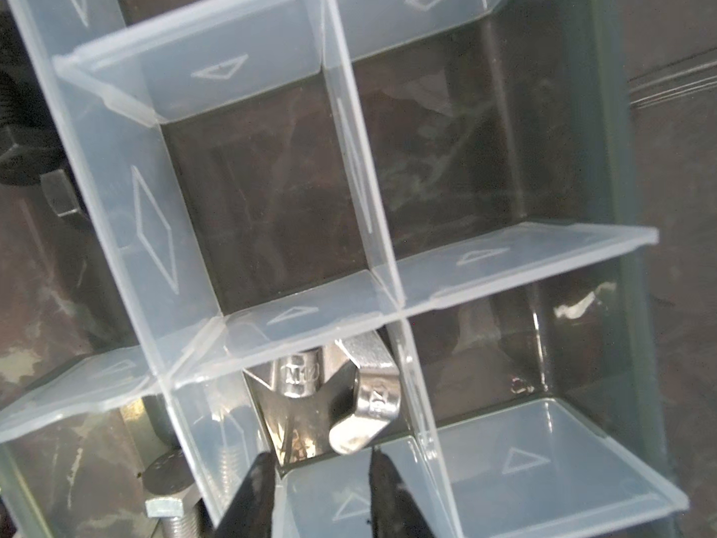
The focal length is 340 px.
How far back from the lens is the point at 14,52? Around 0.101 meters
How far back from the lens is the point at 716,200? Around 0.156 meters
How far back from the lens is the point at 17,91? Around 0.106 meters
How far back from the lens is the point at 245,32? Around 0.081 meters
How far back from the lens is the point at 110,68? Around 0.073 meters
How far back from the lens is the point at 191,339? Around 0.098 meters
